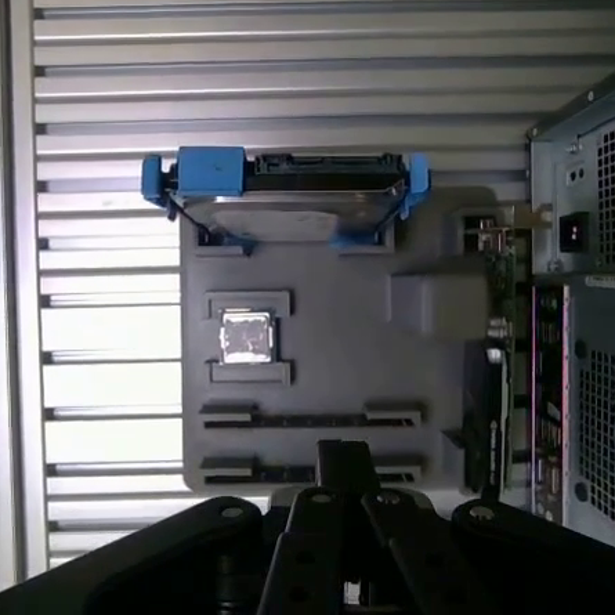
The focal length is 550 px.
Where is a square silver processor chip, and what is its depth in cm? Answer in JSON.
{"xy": [246, 330], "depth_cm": 35.7}
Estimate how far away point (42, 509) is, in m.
0.377
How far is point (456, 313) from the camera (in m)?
0.234
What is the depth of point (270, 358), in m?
0.359
